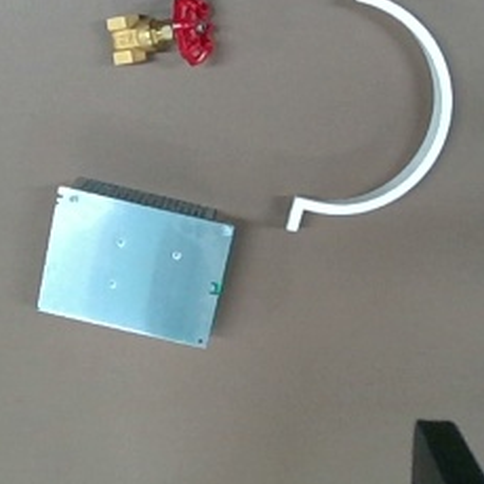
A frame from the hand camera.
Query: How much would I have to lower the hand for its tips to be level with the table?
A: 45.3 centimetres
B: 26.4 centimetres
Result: A
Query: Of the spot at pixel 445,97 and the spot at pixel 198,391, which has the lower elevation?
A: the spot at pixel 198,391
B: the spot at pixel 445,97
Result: A
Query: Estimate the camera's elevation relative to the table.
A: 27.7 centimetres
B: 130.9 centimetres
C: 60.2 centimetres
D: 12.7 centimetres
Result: C
